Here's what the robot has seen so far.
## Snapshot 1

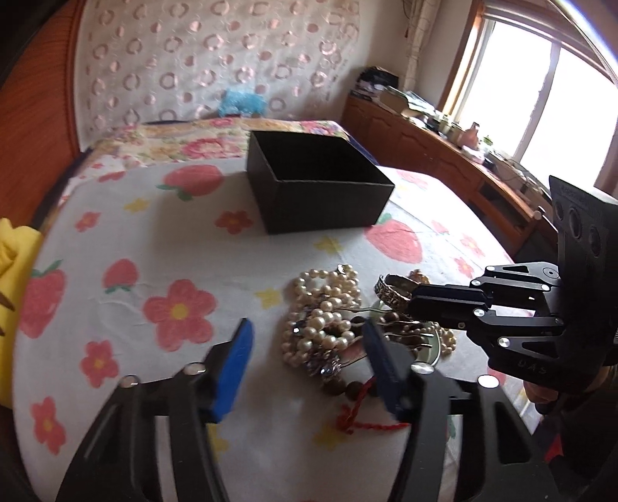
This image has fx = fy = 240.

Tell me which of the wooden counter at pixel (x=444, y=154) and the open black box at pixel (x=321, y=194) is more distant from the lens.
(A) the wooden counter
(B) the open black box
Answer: A
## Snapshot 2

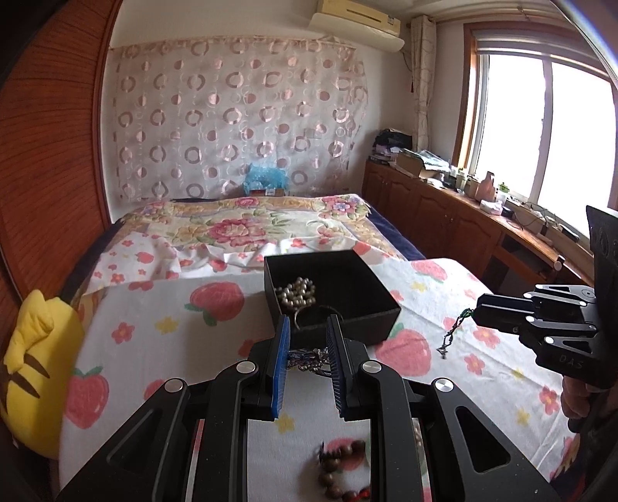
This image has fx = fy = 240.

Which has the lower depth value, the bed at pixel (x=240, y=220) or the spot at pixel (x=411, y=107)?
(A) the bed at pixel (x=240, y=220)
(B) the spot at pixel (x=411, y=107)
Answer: A
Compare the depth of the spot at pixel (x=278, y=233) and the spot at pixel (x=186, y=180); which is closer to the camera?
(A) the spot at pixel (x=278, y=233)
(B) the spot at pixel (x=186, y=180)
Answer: A
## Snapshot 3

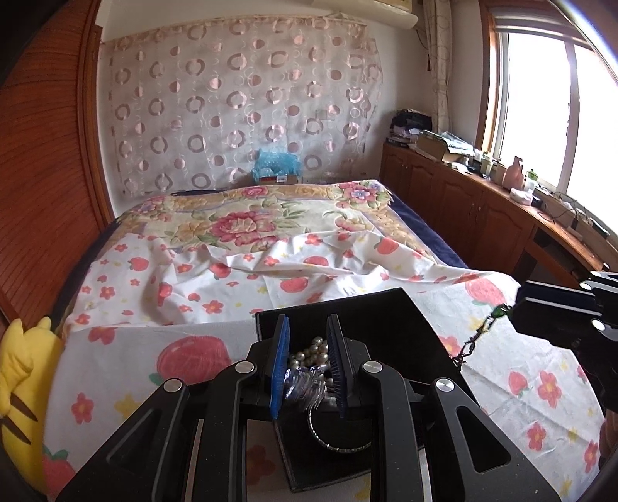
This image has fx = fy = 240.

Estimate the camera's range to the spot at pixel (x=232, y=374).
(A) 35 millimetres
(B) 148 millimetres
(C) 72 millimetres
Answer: C
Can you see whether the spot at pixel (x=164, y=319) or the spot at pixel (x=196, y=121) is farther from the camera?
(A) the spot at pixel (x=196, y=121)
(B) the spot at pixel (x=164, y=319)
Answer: A
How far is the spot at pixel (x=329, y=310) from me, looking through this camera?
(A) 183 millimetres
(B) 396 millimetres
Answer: A
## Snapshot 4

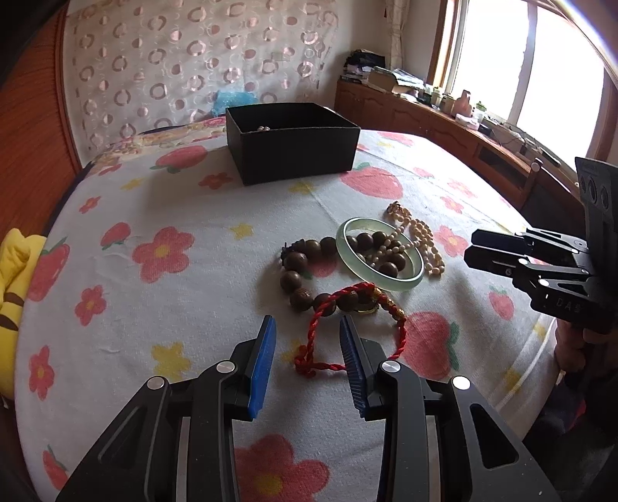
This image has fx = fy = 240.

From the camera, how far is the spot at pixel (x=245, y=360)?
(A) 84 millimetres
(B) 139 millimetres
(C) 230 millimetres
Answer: A
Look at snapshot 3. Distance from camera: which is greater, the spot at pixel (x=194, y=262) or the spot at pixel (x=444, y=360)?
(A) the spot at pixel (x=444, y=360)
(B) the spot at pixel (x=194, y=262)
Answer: B
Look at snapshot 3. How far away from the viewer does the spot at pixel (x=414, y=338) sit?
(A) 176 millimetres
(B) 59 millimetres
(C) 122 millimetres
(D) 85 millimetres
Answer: A
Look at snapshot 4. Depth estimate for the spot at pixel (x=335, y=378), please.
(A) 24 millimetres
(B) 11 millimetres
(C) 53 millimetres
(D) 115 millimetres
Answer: D
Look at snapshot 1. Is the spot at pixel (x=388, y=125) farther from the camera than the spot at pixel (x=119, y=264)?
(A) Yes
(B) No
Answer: A
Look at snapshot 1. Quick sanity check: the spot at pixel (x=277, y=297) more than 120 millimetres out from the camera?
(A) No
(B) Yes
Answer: B
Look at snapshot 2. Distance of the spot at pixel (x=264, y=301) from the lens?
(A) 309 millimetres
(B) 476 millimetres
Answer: A
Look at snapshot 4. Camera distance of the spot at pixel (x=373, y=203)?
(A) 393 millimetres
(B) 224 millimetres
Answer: B
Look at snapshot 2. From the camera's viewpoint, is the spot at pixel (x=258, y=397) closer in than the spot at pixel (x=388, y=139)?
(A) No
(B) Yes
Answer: B
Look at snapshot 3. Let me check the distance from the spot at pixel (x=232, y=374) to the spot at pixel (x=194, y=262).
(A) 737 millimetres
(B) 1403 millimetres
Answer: A
